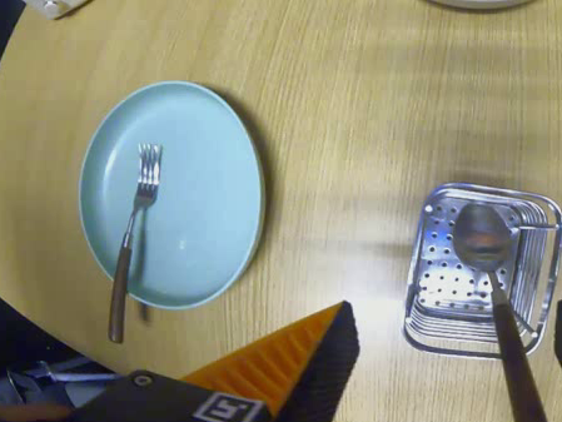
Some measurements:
**Question:** How far is pixel (x=467, y=296) from where the picture was taken? [cm] Number only.
**Answer:** 25.6

**Question:** How far is pixel (x=471, y=48) from where the picture was taken? [cm] Number only.
**Answer:** 27.6

**Question:** How far is pixel (x=252, y=112) from where the picture was taken? [cm] Number only.
**Answer:** 34.1

**Question:** How far is pixel (x=239, y=219) from where the picture was taken? [cm] Number only.
**Answer:** 32.7

